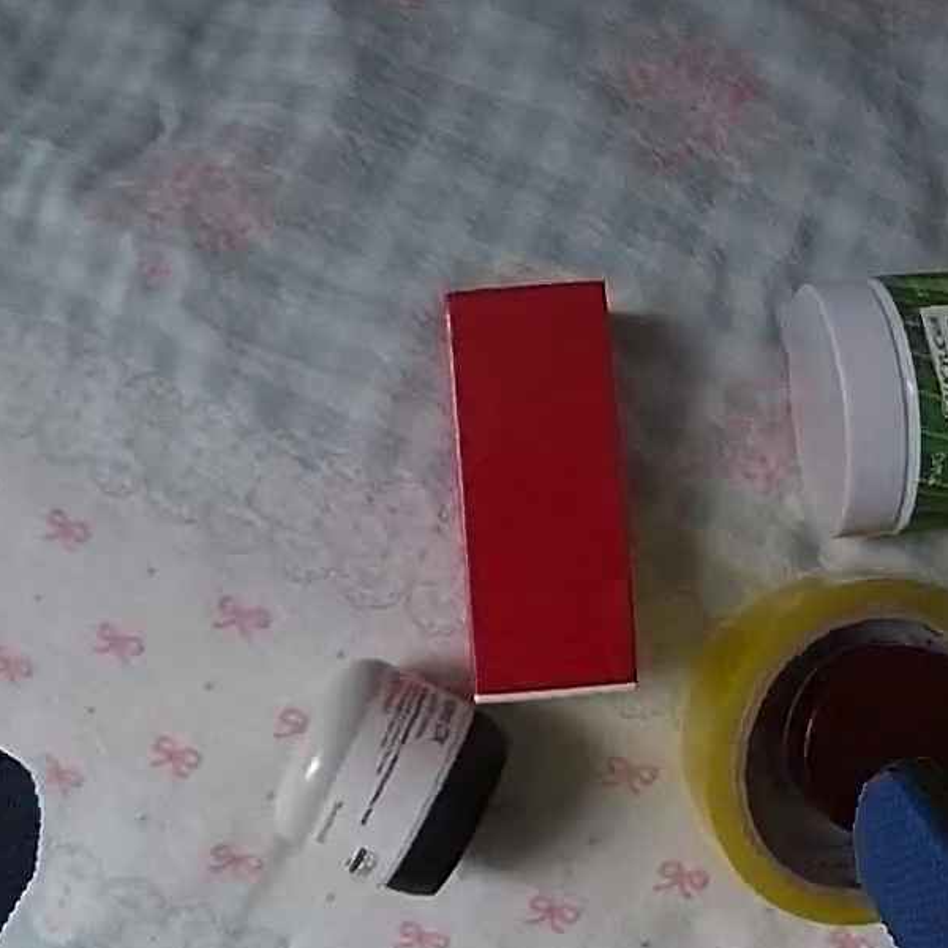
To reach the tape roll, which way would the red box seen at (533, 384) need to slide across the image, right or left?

Right.

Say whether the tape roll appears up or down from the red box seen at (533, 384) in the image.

Down.

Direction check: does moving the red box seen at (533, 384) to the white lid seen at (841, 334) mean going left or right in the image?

Right.

